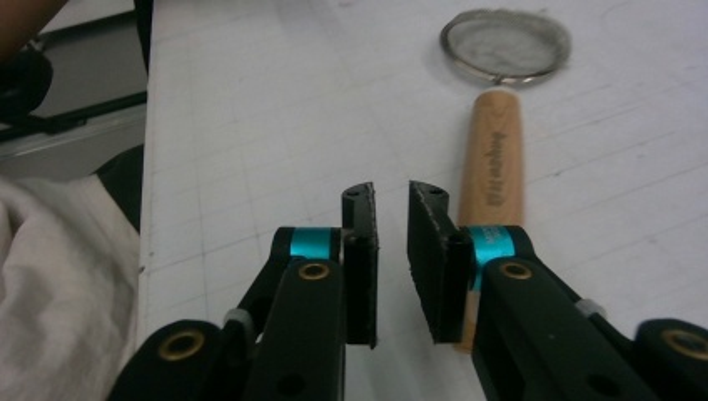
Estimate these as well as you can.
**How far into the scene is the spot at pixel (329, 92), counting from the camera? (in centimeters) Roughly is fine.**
around 21 cm

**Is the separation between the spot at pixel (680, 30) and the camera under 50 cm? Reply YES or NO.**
YES

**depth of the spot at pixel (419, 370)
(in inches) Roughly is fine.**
around 5 in

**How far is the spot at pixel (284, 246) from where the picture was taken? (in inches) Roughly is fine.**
around 3 in

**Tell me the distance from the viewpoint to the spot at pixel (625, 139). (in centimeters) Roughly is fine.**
around 17 cm

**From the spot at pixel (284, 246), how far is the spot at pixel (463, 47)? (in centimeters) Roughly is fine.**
around 19 cm

